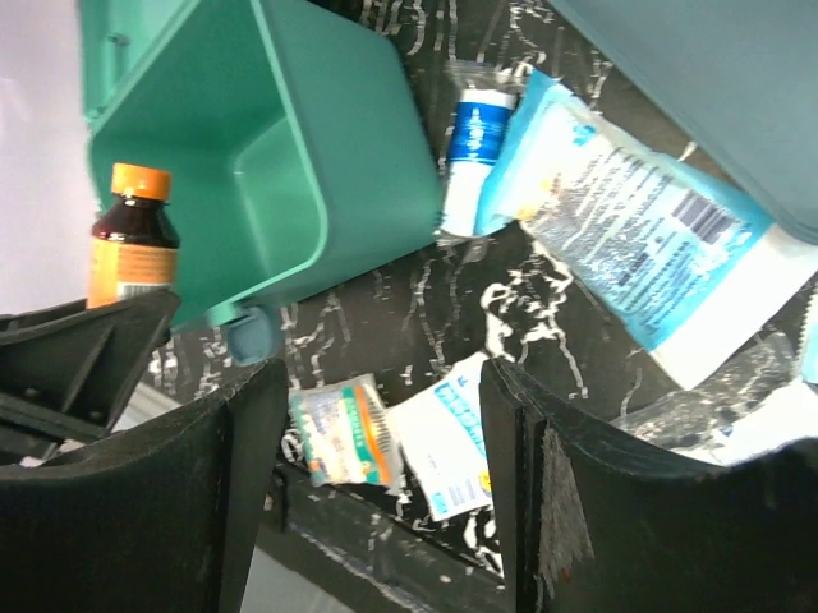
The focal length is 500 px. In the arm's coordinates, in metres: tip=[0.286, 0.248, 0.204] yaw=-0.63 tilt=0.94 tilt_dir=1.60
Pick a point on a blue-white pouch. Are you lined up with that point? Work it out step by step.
Blue-white pouch: at (680, 252)
Spot straight below the gripper: (590, 295)
Error right in the picture ~ 0.048 m
Error up in the picture ~ 0.028 m
Picture right, in the arm's axes = (cos(yaw), sin(yaw)) = (cos(-0.63), sin(-0.63)) = (0.808, -0.589)
Picture up, in the arm's axes = (-sin(yaw), cos(yaw)) = (0.589, 0.808)
Move = error right * picture right + error up * picture up = 0.048 * (0.808, -0.589) + 0.028 * (0.589, 0.808) = (0.055, -0.006) m
Target = tip + move = (0.286, 0.248) + (0.055, -0.006) = (0.341, 0.242) m
Length of the move = sqrt(0.055**2 + (-0.006)**2) = 0.055 m
Lined up (within 0.02 m)? 0.055 >= 0.02, so no
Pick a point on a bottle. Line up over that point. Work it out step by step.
Bottle: at (134, 235)
Spot straight below the gripper: (590, 295)
Error right in the picture ~ -0.184 m
Error up in the picture ~ 0.033 m
Picture right, in the arm's axes = (cos(yaw), sin(yaw)) = (cos(-0.63), sin(-0.63)) = (0.808, -0.589)
Picture up, in the arm's axes = (-sin(yaw), cos(yaw)) = (0.589, 0.808)
Move = error right * picture right + error up * picture up = -0.184 * (0.808, -0.589) + 0.033 * (0.589, 0.808) = (-0.129, 0.135) m
Target = tip + move = (0.286, 0.248) + (-0.129, 0.135) = (0.157, 0.383) m
Length of the move = sqrt((-0.129)**2 + 0.135**2) = 0.187 m
Already lined up (within 0.02 m)? 0.187 >= 0.02, so no
